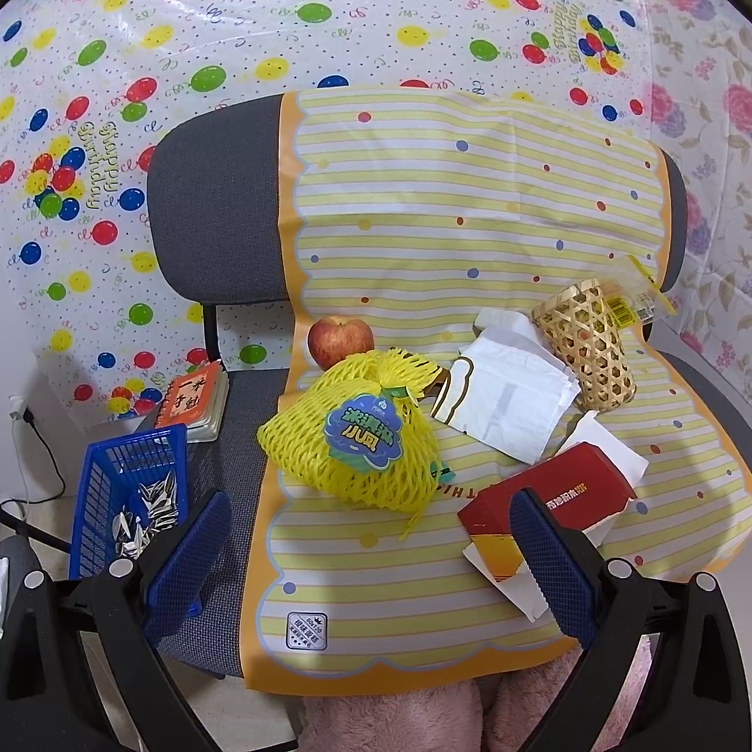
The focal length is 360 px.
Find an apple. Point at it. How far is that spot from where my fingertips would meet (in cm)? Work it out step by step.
Where the fingertips would meet: at (367, 487), depth ≈ 13.1 cm
Apple: at (341, 341), depth ≈ 40.2 cm
Ahead = object depth - fingertip depth = 40.2 - 13.1 = 27.1 cm
Right of the fingertips ≈ -3.1 cm
Down from the fingertips ≈ -9.5 cm
Distance = √(ahead² + right² + down²) = √(27.1² + (-3.1)² + (-9.5)²) = 28.9 cm
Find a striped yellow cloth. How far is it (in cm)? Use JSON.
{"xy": [412, 583], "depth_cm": 23.0}
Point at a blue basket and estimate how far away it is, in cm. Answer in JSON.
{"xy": [134, 486], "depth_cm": 28.6}
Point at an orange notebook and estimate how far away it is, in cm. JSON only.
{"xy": [191, 398], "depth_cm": 36.7}
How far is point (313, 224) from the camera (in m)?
0.38
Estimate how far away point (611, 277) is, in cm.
32.5
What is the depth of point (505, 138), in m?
0.33
